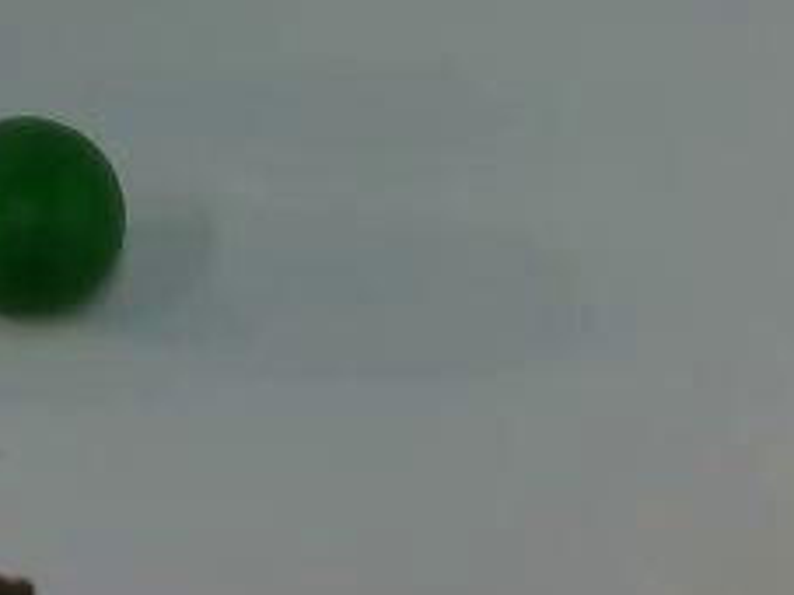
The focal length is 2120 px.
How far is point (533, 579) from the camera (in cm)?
42.9
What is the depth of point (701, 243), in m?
0.48
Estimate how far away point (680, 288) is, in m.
0.47
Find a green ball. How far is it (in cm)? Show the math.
Location: (29, 204)
Edge pixels: (26, 120), (26, 313)
Span in pixels = 313 - 120 = 193 px
Real span ≈ 4.2 cm
Distance = focal length * real span / span in pixels = 2120 * 4.2 / 193 = 46.1 cm
